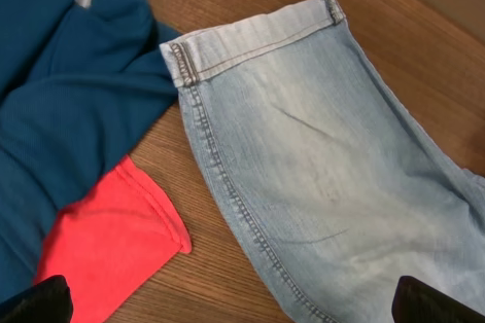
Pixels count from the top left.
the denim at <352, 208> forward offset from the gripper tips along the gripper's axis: 19.9 cm.
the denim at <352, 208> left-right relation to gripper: Right.
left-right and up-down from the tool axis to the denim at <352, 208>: Right: 11.1 cm and down: 9.5 cm.
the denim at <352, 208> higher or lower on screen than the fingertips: Higher.
